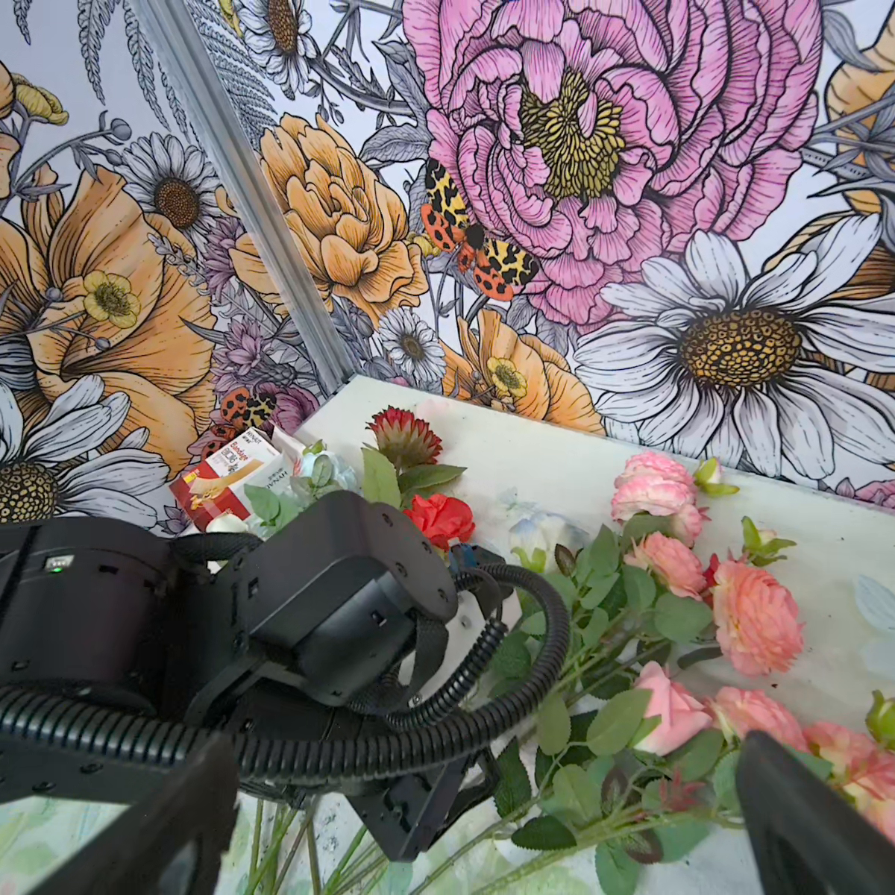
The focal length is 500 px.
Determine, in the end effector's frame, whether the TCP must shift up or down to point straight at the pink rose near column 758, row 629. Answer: Down
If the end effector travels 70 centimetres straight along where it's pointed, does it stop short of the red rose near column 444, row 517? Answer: No
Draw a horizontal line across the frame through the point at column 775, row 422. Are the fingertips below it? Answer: Yes
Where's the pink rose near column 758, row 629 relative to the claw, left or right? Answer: Right
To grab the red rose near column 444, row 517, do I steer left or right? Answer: Left
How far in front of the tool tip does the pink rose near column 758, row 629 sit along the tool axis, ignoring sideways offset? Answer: 20.3 centimetres
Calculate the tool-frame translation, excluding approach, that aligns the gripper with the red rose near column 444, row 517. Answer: Left by 4.4 centimetres / down by 18.3 centimetres
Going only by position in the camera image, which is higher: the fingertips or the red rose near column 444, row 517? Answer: The red rose near column 444, row 517
